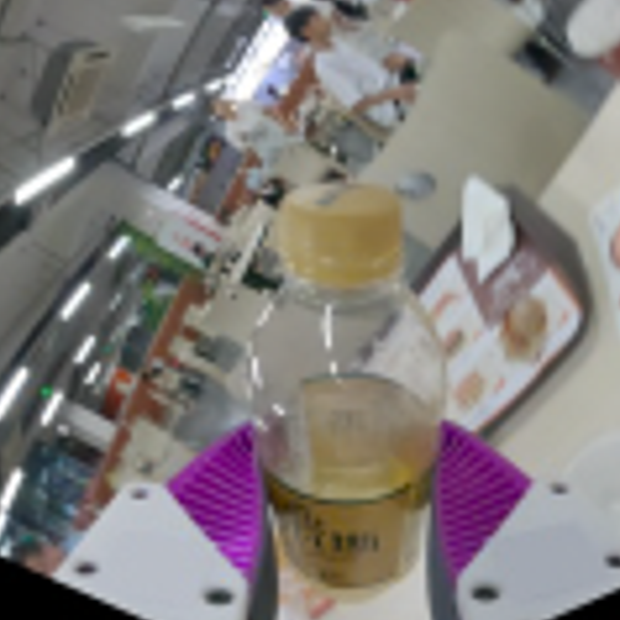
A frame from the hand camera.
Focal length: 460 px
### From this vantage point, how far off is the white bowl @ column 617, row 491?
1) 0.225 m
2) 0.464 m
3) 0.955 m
1)

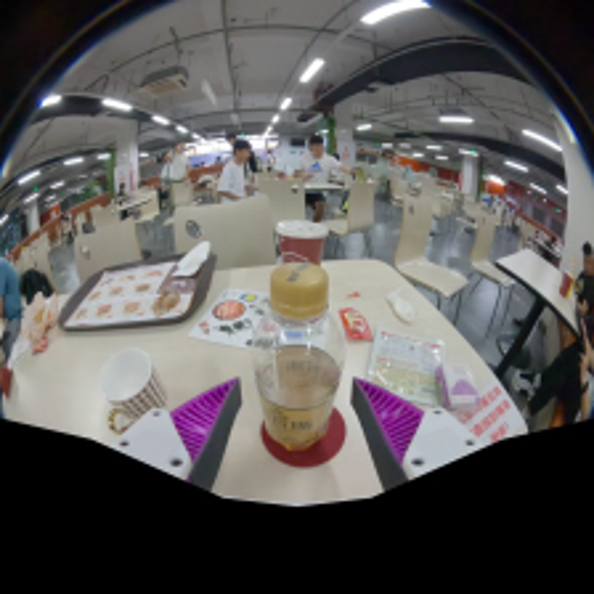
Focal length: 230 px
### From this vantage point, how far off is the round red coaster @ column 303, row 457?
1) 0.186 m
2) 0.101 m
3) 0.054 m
1)

